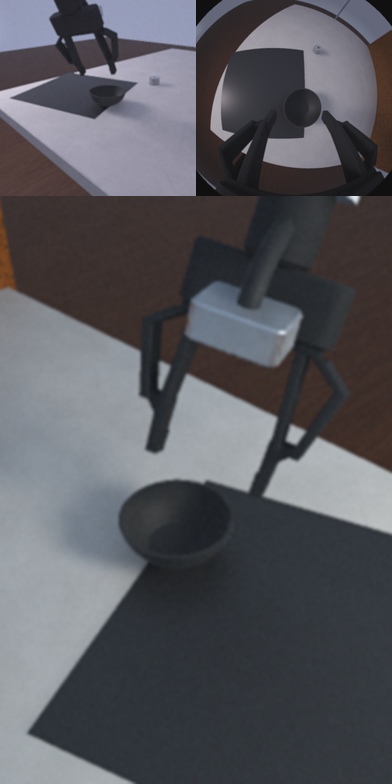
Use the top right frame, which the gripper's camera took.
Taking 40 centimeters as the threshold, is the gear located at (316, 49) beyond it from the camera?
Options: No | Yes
No
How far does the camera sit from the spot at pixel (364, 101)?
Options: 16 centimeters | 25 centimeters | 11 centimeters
25 centimeters
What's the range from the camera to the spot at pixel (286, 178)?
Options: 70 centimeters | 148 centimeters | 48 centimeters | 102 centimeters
70 centimeters
